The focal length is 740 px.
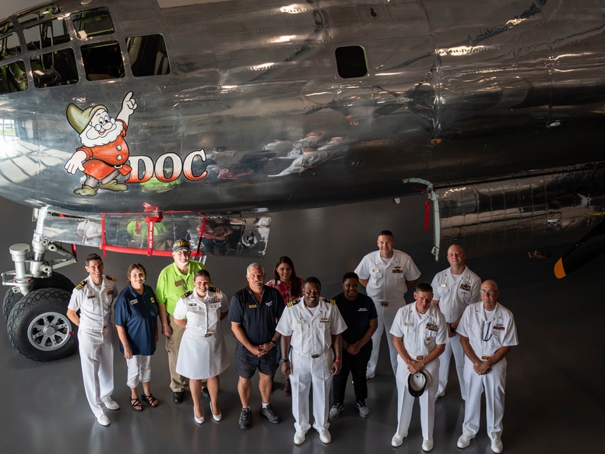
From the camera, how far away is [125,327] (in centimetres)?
771

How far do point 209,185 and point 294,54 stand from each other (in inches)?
69.1

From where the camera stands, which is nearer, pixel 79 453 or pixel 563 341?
pixel 79 453

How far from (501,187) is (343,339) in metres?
3.13

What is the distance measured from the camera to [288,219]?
12935 millimetres

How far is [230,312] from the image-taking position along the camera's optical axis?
743 cm

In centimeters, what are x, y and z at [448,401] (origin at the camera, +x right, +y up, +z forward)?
(162, -193, 826)

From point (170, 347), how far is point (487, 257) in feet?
18.2

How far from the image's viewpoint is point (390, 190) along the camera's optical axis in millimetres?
9391

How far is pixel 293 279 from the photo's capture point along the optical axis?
8.05m

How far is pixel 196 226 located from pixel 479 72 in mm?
3776

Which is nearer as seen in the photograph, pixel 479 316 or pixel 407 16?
pixel 479 316

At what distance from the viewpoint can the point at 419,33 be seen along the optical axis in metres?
8.68

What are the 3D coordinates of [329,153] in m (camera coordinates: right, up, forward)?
(0.31, 0.85, 8.54)

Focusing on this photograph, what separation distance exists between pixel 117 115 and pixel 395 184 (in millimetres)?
3459

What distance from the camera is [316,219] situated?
1285cm

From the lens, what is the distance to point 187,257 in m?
7.85

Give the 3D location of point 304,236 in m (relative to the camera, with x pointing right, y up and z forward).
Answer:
(0.04, -0.15, 12.25)

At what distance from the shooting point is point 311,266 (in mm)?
11170

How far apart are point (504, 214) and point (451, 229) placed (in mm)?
740

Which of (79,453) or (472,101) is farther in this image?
(472,101)
